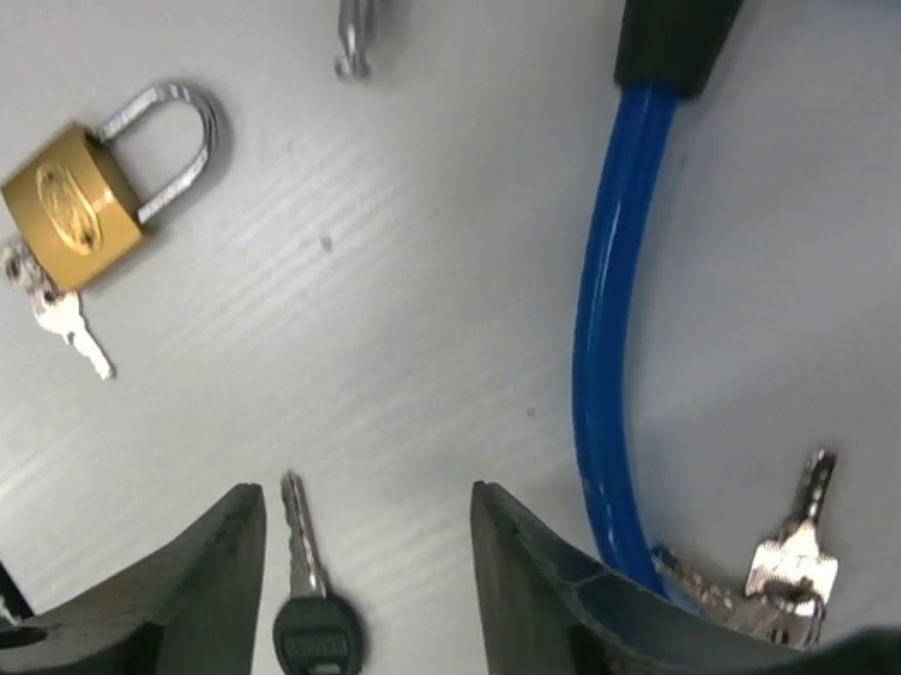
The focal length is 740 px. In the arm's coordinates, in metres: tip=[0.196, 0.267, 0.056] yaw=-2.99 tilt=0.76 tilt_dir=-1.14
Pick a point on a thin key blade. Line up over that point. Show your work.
Thin key blade: pixel (307, 574)
Spot straight below the gripper: (422, 444)
Offset right in the image: about -0.033 m
Offset up in the image: about -0.039 m
Image right, in the arm's axes = (cos(yaw), sin(yaw)) = (cos(-2.99), sin(-2.99)) = (-0.989, -0.151)
Image up, in the arm's axes = (-sin(yaw), cos(yaw)) = (0.151, -0.989)
Move = offset right * image right + offset up * image up = -0.033 * (-0.989, -0.151) + (-0.039) * (0.151, -0.989) = (0.027, 0.044) m
Goal = tip + move = (0.196, 0.267) + (0.027, 0.044) = (0.223, 0.311) m
Distance to move = sqrt(0.027^2 + 0.044^2) = 0.052 m
Lined up already (within 0.02 m)? 0.052 >= 0.02, so no
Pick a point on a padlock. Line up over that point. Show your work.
Padlock: pixel (79, 209)
Spot straight below the gripper: (422, 444)
Offset right in the image: about -0.093 m
Offset up in the image: about 0.064 m
Image right, in the arm's axes = (cos(yaw), sin(yaw)) = (cos(-2.99), sin(-2.99)) = (-0.989, -0.151)
Image up, in the arm's axes = (-sin(yaw), cos(yaw)) = (0.151, -0.989)
Move = offset right * image right + offset up * image up = -0.093 * (-0.989, -0.151) + 0.064 * (0.151, -0.989) = (0.102, -0.049) m
Goal = tip + move = (0.196, 0.267) + (0.102, -0.049) = (0.298, 0.218) m
Distance to move = sqrt(0.102^2 + (-0.049)^2) = 0.113 m
Lined up already (within 0.02 m)? 0.113 >= 0.02, so no
